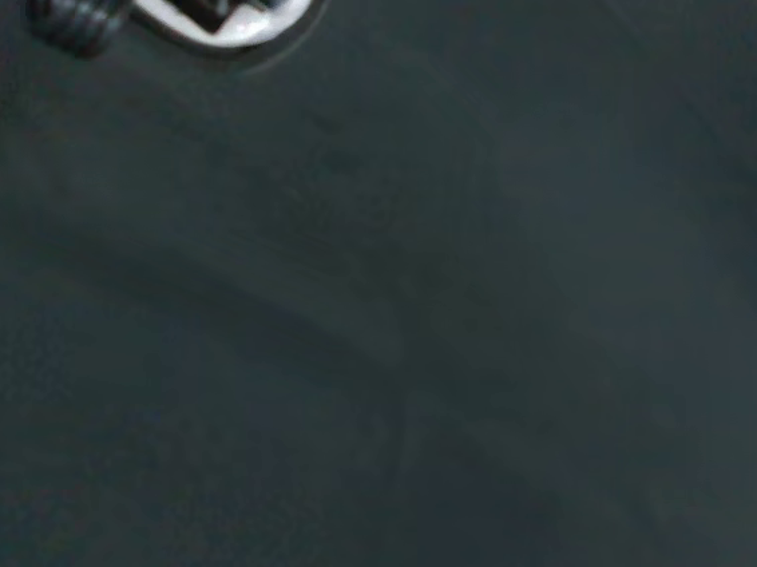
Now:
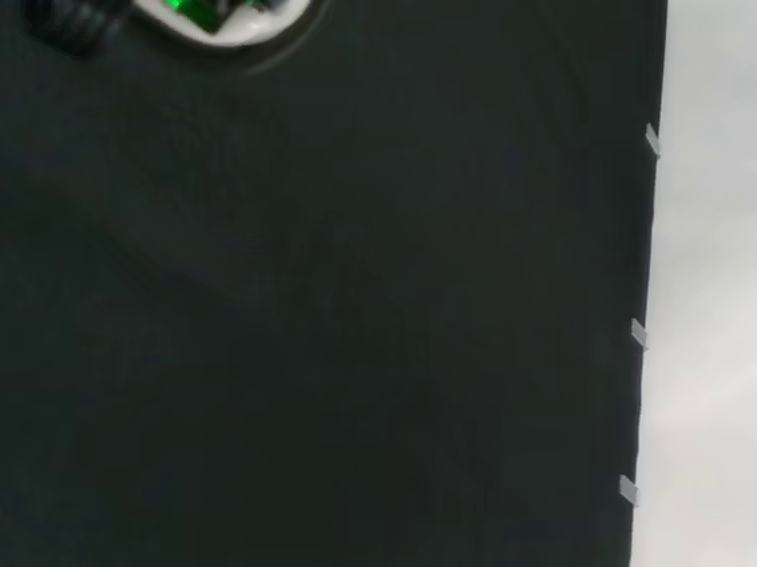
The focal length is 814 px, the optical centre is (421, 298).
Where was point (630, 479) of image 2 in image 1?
out of view
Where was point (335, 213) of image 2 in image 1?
[446, 244]
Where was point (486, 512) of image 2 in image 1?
[642, 536]
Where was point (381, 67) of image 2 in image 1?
[476, 103]
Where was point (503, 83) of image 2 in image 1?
[602, 104]
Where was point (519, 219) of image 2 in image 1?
[637, 235]
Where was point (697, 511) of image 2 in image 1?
out of view
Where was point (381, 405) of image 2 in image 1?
[516, 429]
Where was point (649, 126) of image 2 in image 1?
out of view
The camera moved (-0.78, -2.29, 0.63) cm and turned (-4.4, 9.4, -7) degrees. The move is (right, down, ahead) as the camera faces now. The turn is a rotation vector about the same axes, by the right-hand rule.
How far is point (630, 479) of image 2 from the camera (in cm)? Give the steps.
In image 1: out of view, so can't triangulate
Estimated depth ~ 80.9 cm
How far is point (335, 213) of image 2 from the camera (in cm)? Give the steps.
In image 1: (446, 244)
Lens distortion: small
Corrected for the turn = (446, 244) rotated by (4.4, -9.4, 7) degrees = (322, 175)
Disparity in y = 175 - 213 = -38 px
Pixels from centre = 175 - 298 = -123 px
Depth = (focal length * move down - pixels from centre * move ahead) / disparity = (814 * (-2.29) - (-123) * 0.63) / (-38) = (-1864.06 - (-77.49)) / (-38) = -1786.57 / (-38) = 47.0 cm
